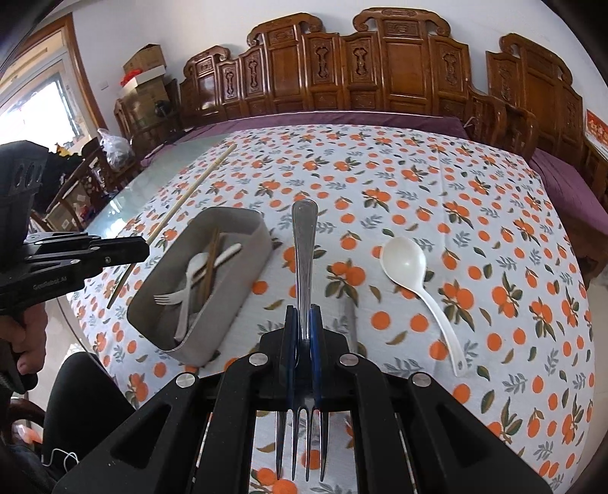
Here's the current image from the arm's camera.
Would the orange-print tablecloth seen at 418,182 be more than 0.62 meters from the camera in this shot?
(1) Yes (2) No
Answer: (2) No
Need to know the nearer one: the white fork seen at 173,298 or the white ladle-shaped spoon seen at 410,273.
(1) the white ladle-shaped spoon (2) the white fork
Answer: (1) the white ladle-shaped spoon
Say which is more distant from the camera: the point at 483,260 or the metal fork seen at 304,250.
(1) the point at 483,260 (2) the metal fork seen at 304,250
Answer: (1) the point at 483,260
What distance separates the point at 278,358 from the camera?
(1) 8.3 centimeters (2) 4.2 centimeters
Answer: (1) 8.3 centimeters
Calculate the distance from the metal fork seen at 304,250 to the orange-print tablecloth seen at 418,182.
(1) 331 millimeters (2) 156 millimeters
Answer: (1) 331 millimeters
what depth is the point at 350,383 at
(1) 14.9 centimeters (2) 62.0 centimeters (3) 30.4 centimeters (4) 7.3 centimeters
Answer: (4) 7.3 centimeters
